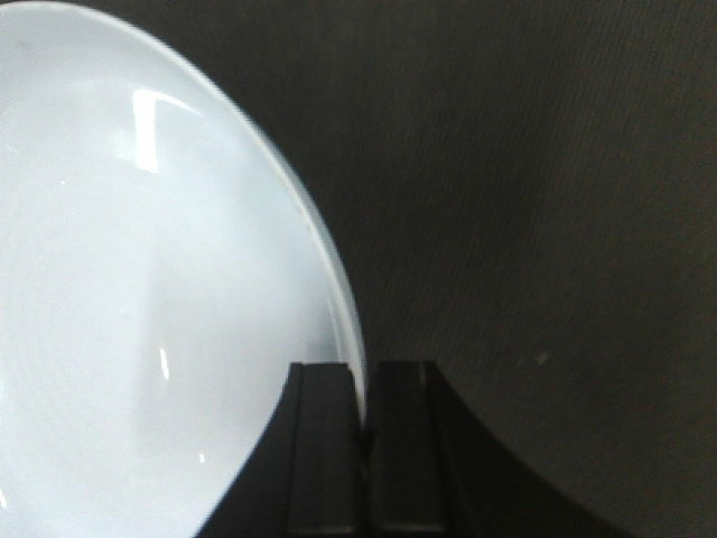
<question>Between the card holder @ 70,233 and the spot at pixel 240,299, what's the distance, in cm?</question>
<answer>not in view</answer>
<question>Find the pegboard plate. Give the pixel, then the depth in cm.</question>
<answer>no pegboard plate in this image</answer>
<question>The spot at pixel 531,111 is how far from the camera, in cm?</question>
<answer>about 21 cm</answer>
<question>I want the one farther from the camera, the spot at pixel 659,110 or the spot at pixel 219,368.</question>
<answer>the spot at pixel 659,110</answer>
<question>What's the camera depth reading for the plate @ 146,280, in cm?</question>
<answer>about 15 cm</answer>
